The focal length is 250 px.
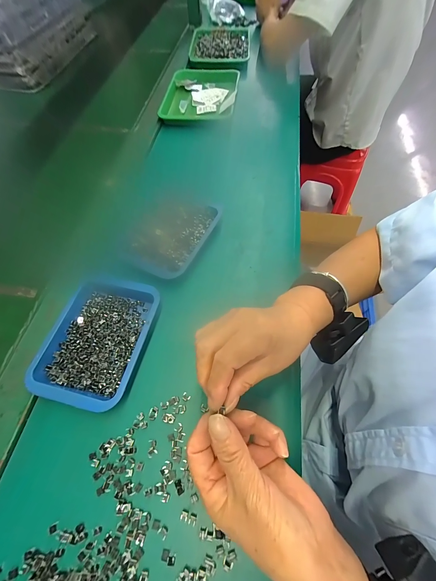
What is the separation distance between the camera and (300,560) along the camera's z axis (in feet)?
0.501

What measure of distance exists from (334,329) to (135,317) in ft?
0.803

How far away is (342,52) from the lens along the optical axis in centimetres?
64.6

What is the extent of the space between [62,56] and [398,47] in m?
0.926

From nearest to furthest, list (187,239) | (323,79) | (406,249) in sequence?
1. (406,249)
2. (187,239)
3. (323,79)

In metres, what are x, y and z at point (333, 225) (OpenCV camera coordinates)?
(0.468, -0.267, 1.007)

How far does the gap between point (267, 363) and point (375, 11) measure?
0.838 metres

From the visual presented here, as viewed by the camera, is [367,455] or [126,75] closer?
[367,455]

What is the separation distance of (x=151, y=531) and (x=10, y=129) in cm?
86.1

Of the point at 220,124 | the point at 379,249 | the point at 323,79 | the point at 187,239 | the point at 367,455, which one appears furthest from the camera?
the point at 323,79

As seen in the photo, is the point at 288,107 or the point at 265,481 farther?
the point at 288,107

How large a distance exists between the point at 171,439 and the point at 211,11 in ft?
4.036

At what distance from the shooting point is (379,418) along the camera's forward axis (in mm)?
217

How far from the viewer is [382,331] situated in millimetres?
241

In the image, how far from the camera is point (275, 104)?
60.6 cm

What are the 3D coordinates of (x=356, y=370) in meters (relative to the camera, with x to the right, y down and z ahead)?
(0.148, 0.085, 0.263)

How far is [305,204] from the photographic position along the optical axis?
1.533 meters

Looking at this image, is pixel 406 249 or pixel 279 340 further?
pixel 406 249

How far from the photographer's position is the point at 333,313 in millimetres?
267

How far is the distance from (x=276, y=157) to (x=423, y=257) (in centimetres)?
51.5

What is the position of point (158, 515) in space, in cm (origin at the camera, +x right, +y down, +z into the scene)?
(-5.7, 21.4, 23.5)

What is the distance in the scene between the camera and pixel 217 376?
0.618 ft

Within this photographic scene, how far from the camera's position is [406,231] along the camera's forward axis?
25.5 centimetres
